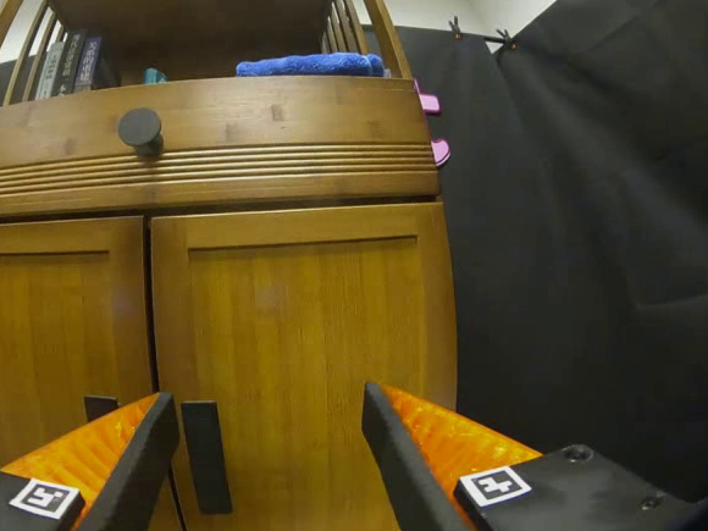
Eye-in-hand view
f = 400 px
the surface at column 466, row 153 depth (from camera) (cm): 104
the surface at column 443, row 178 depth (from camera) (cm): 101
the brown wooden double-door shoe cabinet seen at column 188, row 265 depth (from camera) (cm): 32
the surface at column 475, row 89 depth (from camera) (cm): 108
the surface at column 559, row 361 depth (from camera) (cm): 102
the surface at column 73, row 206 depth (from camera) (cm): 29
farther one between the surface at column 238, row 465 and the surface at column 89, row 442: surface at column 238, row 465
measured distance the brown wooden double-door shoe cabinet seen at column 188, row 265 to the surface at column 89, row 442 (cm): 25
